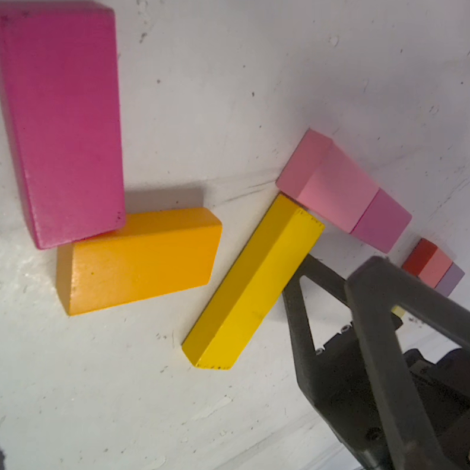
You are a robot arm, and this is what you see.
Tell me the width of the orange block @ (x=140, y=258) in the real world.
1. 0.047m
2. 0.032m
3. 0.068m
2.
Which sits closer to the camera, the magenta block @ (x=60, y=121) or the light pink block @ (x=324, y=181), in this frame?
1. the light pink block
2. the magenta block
2.
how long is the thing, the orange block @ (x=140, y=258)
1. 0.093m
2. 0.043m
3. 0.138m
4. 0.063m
4.
